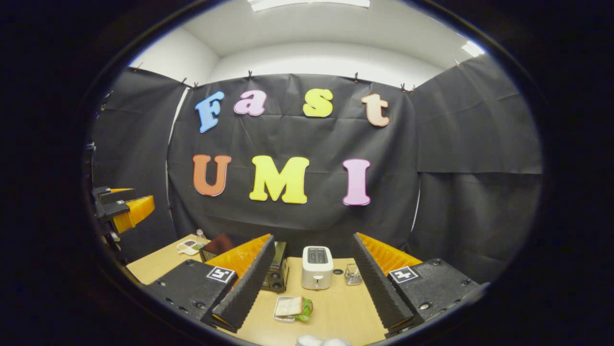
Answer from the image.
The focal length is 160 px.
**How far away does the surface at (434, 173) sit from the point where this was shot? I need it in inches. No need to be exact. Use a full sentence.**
The depth of the surface at (434, 173) is 28in.

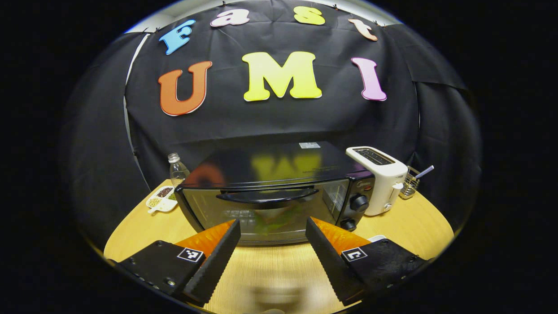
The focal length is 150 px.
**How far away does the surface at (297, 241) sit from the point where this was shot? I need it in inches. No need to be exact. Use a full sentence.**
The depth of the surface at (297, 241) is 9in.

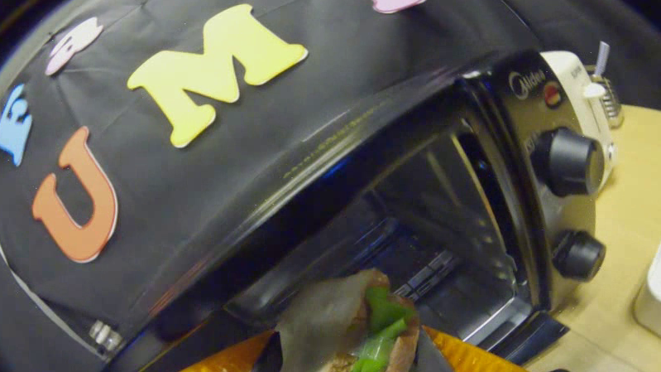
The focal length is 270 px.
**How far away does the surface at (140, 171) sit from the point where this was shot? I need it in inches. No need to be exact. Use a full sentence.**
The depth of the surface at (140, 171) is 19in.

